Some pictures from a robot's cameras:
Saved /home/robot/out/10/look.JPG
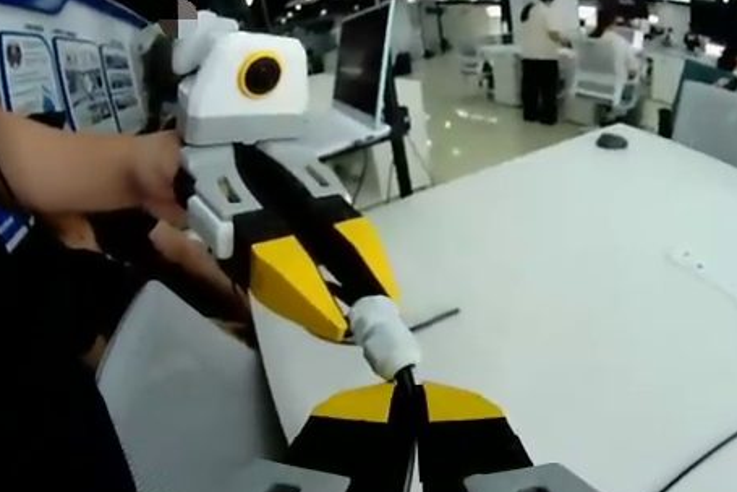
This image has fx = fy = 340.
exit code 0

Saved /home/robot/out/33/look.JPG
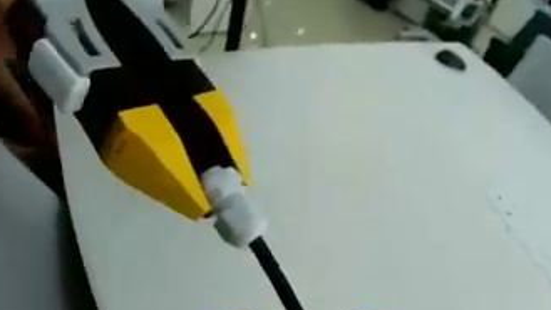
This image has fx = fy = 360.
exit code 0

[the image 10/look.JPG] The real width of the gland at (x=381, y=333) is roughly 1.8 centimeters.
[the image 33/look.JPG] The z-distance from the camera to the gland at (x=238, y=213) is 13.2 centimeters.
